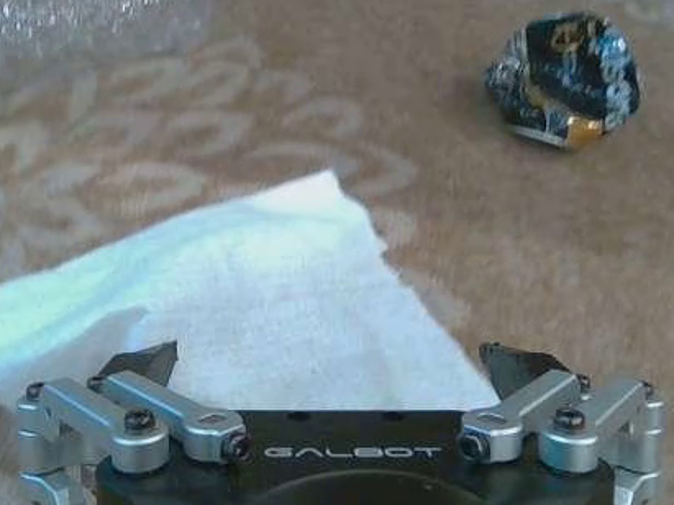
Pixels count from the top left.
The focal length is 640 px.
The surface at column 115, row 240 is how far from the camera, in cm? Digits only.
28.8
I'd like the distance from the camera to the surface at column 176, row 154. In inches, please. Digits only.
13.3
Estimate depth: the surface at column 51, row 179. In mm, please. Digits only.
306
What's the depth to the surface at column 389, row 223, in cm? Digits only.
33.0
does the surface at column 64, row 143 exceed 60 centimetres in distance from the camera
No
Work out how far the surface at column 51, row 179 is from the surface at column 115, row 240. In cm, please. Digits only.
5.3
